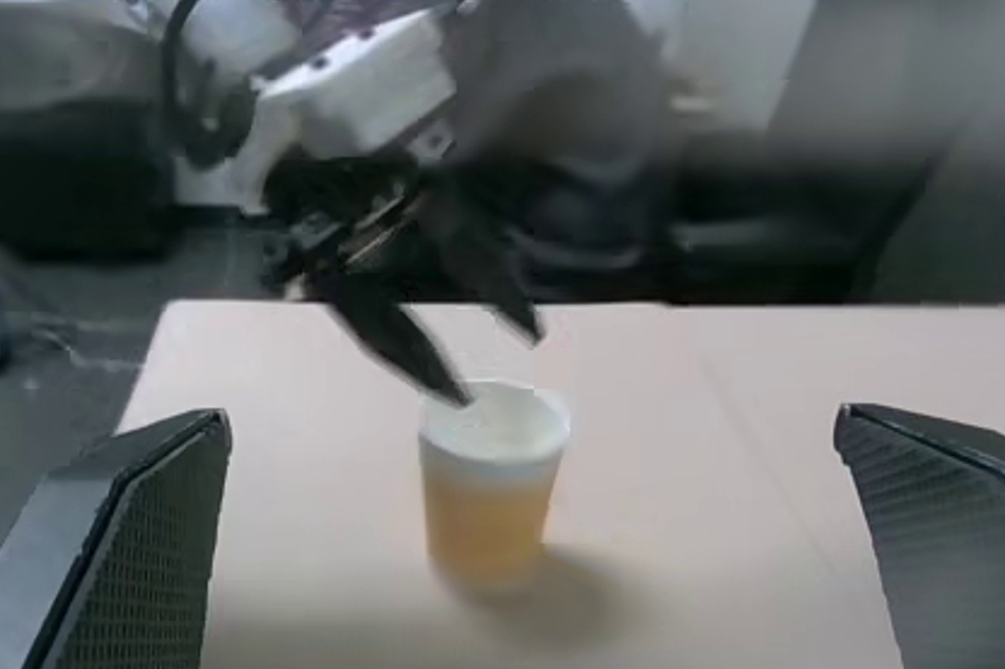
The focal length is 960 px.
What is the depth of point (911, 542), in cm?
8.9
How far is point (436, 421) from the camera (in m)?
0.442
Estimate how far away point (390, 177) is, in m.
0.328
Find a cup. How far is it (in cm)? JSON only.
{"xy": [491, 457], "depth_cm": 42.3}
